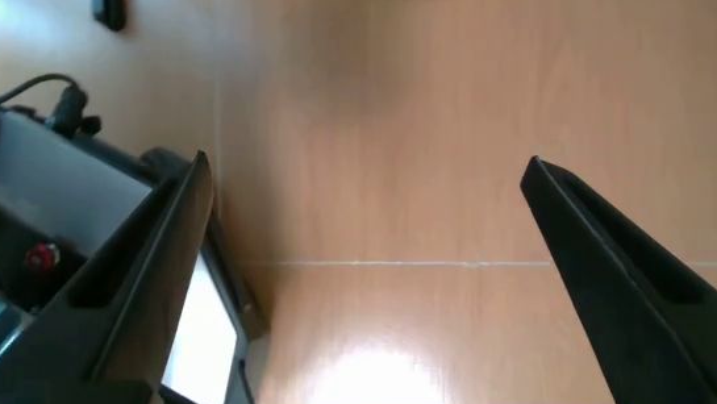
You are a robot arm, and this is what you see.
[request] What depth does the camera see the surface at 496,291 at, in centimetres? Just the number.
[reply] 66.1
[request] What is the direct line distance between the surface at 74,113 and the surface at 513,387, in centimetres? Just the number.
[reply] 69.9
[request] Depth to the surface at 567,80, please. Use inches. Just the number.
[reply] 25.1
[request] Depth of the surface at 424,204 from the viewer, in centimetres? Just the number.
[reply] 66.3
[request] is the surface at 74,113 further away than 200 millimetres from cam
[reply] Yes.
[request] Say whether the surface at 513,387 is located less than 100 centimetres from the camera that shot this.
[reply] Yes.
